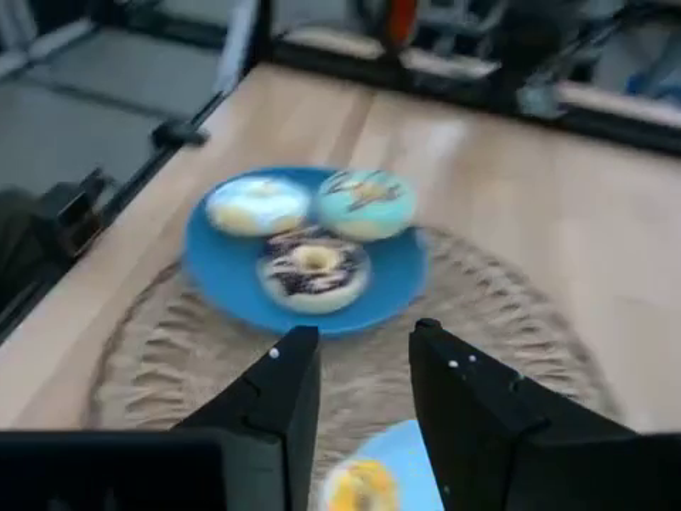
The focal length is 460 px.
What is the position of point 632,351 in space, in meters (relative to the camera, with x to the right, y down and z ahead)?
(0.242, 0.080, 0.389)

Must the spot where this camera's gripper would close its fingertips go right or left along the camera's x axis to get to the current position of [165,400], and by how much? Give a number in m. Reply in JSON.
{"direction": "left", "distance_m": 0.120}

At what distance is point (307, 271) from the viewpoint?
1.120 ft

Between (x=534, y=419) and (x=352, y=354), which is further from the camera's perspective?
(x=352, y=354)

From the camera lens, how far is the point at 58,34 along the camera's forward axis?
2349 millimetres

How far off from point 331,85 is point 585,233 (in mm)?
386

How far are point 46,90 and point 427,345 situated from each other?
2.428 meters

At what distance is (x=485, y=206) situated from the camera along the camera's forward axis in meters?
0.504

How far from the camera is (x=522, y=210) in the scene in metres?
0.509

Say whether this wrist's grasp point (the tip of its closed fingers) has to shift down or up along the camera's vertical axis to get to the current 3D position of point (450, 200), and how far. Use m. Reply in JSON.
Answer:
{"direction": "up", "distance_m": 0.079}

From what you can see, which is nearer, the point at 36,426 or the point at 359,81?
the point at 36,426

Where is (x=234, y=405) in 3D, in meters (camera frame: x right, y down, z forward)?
(-0.015, 0.021, 0.064)

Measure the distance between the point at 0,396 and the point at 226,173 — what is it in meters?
0.281

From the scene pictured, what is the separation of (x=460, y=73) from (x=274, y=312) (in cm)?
53.0

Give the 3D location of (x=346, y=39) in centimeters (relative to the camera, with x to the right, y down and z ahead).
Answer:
(0.9, -34.7, 73.9)

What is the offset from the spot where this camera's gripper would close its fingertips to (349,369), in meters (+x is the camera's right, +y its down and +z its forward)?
(0.000, 0.062, 0.221)

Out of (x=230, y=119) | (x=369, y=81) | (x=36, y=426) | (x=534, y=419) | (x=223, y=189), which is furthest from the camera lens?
(x=369, y=81)

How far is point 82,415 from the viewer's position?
0.926 feet

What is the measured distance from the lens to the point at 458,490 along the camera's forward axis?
0.078 metres

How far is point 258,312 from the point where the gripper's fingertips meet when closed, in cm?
22.7

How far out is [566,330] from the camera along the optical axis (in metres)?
0.389

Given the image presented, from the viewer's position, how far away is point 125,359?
30.8 centimetres

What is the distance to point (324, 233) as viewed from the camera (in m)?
0.376

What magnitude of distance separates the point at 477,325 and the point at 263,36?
0.502m

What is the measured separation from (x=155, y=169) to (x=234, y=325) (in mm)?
220

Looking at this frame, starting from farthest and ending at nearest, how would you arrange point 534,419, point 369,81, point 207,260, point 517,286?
point 369,81 → point 517,286 → point 207,260 → point 534,419

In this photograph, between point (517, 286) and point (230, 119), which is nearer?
point (517, 286)
